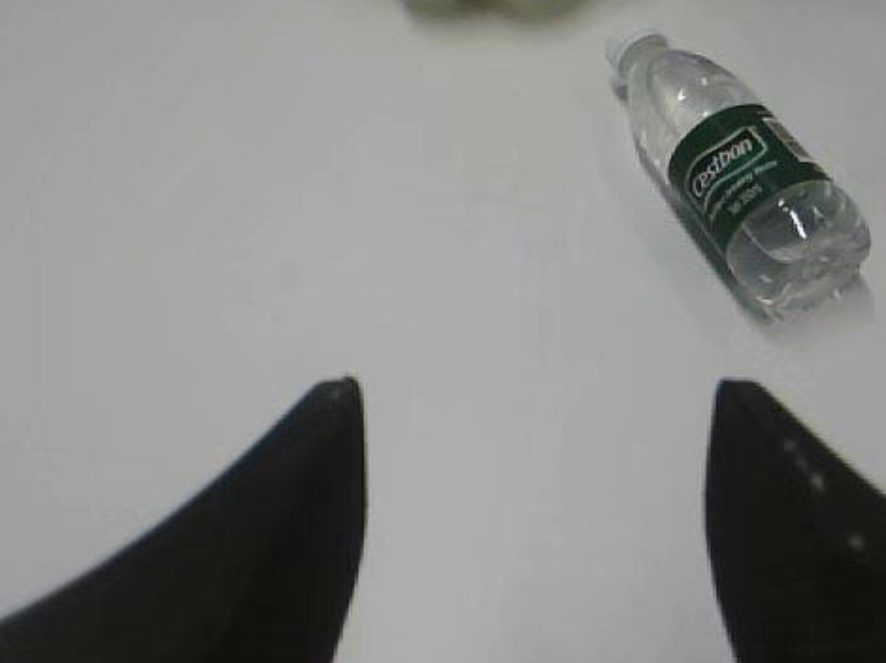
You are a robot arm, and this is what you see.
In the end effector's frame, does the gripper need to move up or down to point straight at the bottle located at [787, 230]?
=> The gripper should go down.
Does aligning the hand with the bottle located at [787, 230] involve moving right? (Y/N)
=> Y
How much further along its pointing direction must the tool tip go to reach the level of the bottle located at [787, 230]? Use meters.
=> 0.262 m ahead.
